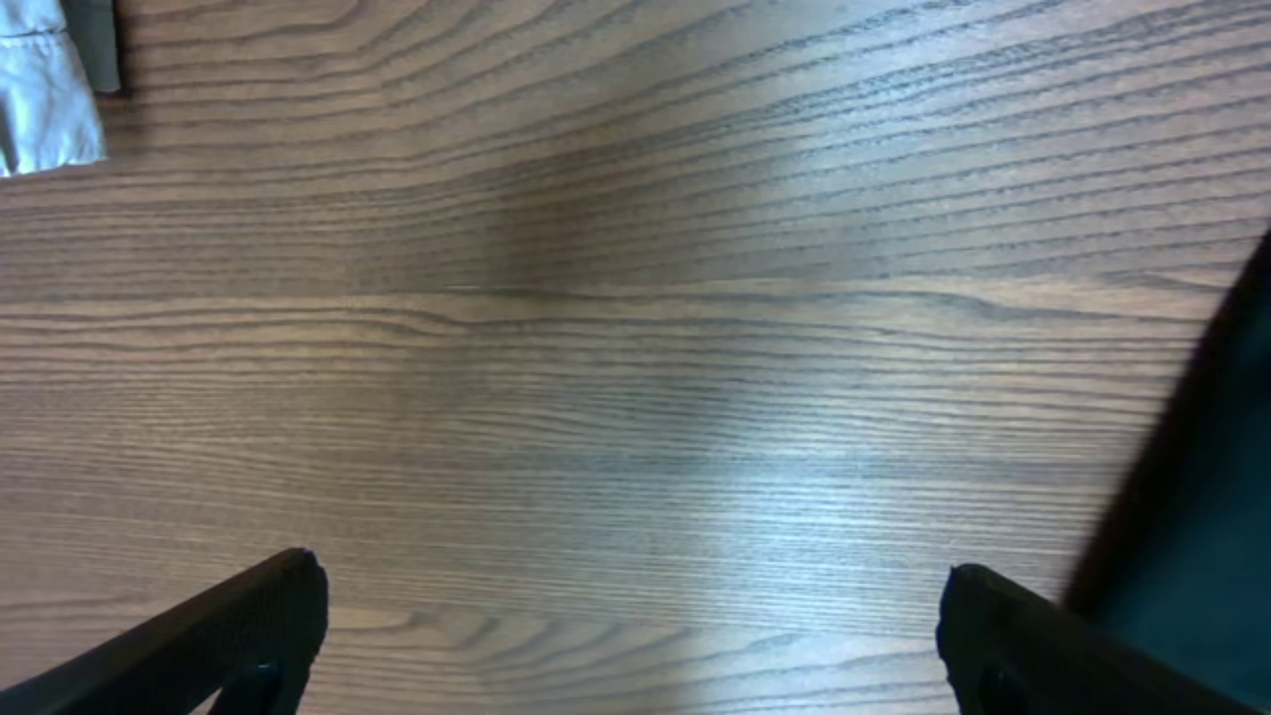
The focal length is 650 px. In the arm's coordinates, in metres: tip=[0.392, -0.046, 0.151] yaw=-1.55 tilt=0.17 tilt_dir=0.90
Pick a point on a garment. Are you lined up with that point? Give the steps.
Garment: pixel (50, 122)
Spot straight below the gripper: (691, 307)
Error right in the picture ≈ -0.202 m
Error up in the picture ≈ 0.064 m
Picture right, in the arm's axes = (cos(yaw), sin(yaw)) = (cos(-1.55), sin(-1.55)) = (0.021, -1.000)
Picture up, in the arm's axes = (-sin(yaw), cos(yaw)) = (1.000, 0.021)
Move = error right × picture right + error up × picture up = -0.202 × (0.021, -1.000) + 0.064 × (1.000, 0.021) = (0.060, 0.203) m
Goal = tip + move = (0.392, -0.046) + (0.060, 0.203) = (0.452, 0.157) m
Length of the move = √(0.060² + 0.203²) = 0.212 m
Lined up (within 0.02 m)? 0.212 ≥ 0.02, so no
